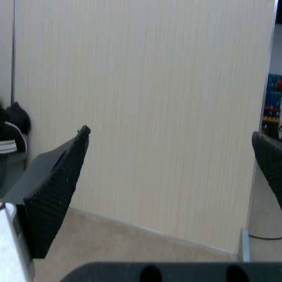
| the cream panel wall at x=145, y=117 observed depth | 96.4 cm |
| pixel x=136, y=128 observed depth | 98.0 cm |
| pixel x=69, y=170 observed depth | 9.9 cm |
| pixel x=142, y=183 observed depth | 99.7 cm |
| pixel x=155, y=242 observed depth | 93.2 cm |
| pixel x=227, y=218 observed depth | 89.7 cm |
